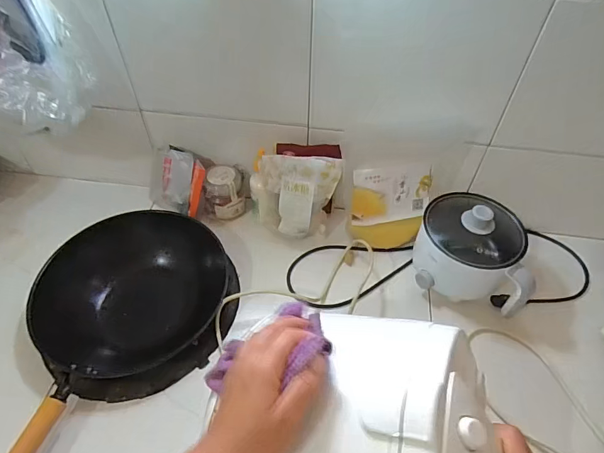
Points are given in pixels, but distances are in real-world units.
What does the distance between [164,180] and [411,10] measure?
563mm

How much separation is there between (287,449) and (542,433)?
50.5 cm

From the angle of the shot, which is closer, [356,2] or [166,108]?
[356,2]

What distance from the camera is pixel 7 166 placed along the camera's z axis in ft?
3.02

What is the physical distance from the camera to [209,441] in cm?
30.1

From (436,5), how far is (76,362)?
2.572 ft

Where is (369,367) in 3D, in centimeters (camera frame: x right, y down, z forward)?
(6.1, 12.7, 35.7)

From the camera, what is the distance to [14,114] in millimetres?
599

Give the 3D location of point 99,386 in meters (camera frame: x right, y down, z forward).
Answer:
(-0.319, 0.252, 0.627)

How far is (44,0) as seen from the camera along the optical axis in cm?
61.6

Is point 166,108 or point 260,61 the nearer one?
point 260,61

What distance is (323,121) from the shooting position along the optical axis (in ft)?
2.32

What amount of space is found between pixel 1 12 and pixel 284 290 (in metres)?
0.59

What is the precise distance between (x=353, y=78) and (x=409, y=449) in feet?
1.78

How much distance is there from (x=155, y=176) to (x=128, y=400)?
1.540ft

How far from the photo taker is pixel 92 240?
76.6cm

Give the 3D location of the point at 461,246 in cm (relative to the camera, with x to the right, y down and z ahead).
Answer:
(30.6, 3.9, 76.4)

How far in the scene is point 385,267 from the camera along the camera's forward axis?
0.79 meters

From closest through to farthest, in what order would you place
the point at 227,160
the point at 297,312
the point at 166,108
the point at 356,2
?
1. the point at 297,312
2. the point at 356,2
3. the point at 166,108
4. the point at 227,160

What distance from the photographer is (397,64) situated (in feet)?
2.09

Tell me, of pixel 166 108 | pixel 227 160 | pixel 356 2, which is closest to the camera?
pixel 356 2

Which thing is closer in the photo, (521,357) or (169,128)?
(521,357)

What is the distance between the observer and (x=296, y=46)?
2.178 feet
